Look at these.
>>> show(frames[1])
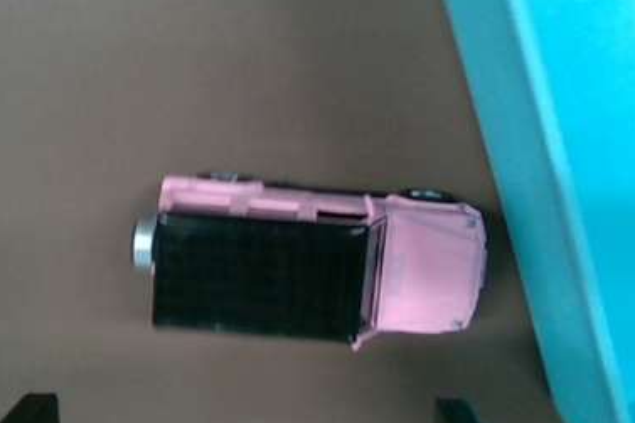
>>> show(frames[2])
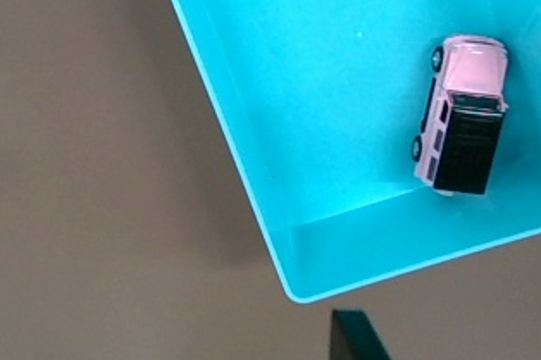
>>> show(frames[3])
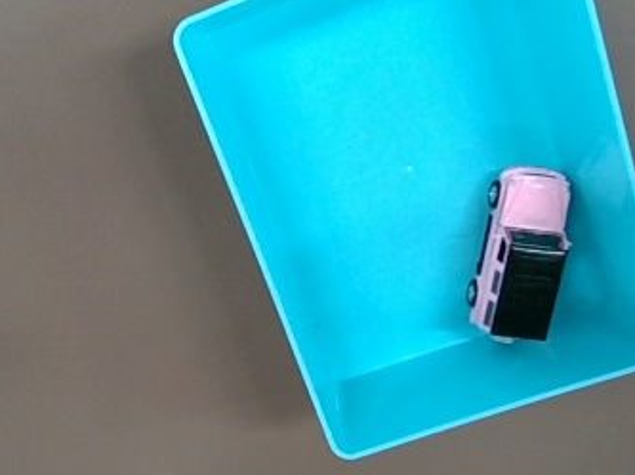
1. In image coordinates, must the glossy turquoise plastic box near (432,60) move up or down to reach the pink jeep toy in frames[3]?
down
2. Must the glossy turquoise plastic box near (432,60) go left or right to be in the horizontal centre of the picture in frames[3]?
left
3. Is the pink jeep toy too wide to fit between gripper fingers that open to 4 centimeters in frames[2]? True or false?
true
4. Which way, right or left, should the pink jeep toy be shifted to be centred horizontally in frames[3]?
left
